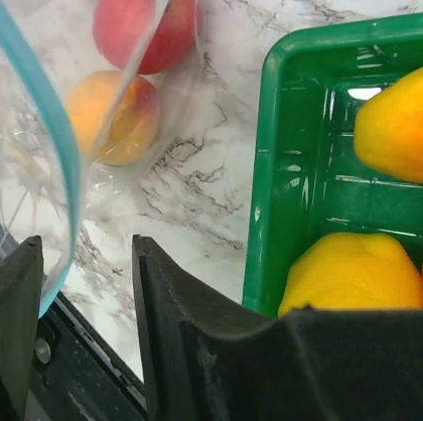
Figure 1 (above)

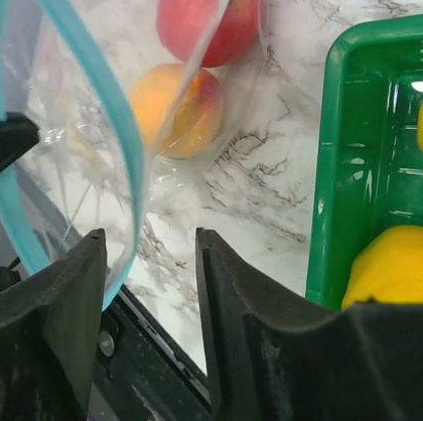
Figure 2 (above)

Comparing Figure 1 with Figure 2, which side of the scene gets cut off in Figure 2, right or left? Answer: right
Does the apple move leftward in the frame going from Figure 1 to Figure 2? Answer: no
